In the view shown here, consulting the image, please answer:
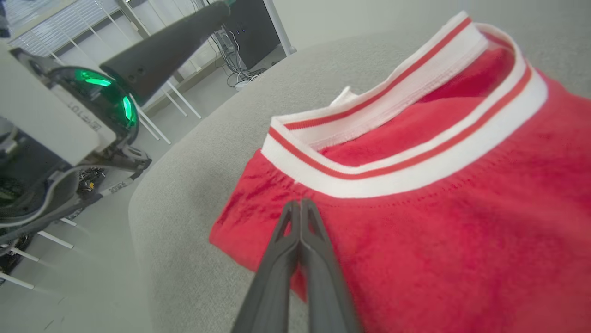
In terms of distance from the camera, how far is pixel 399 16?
0.618 meters

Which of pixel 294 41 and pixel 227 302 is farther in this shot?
pixel 294 41

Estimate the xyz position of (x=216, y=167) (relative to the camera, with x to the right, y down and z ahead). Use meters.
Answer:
(-0.099, -0.019, 0.298)

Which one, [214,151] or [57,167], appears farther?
[214,151]

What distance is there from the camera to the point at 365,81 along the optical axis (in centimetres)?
25.4

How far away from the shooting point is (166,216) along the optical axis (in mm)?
285

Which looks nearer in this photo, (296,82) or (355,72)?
(355,72)

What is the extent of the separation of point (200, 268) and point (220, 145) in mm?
195

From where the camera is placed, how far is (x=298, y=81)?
33.1cm

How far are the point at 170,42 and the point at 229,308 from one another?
0.165 m

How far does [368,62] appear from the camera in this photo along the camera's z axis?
295 mm

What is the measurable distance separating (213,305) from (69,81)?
0.153m

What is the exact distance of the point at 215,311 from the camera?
0.513ft

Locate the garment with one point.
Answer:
(438, 231)

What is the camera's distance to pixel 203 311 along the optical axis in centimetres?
16.1

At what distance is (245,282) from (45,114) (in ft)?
0.456

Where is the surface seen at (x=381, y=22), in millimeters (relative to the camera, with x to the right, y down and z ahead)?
(264, -470, 663)

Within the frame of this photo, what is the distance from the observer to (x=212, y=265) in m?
0.187
